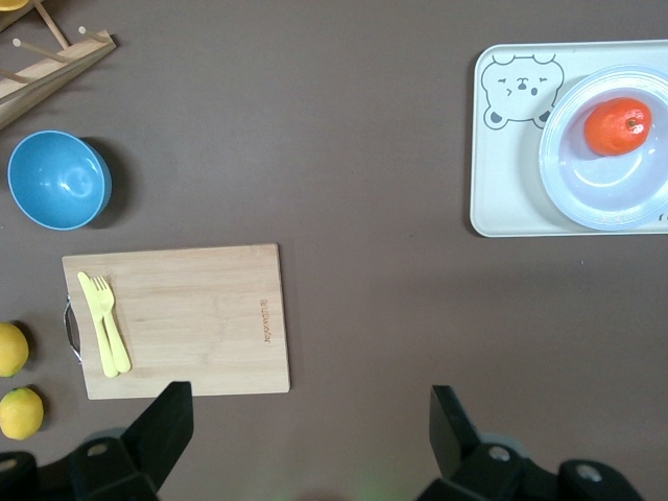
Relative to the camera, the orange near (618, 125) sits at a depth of 0.518 m.
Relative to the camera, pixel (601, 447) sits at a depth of 0.664 m.
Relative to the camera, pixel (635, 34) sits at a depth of 0.554 m.
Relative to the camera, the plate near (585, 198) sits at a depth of 0.591 m.
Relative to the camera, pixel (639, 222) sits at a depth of 0.589 m.
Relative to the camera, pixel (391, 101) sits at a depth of 0.575 m.
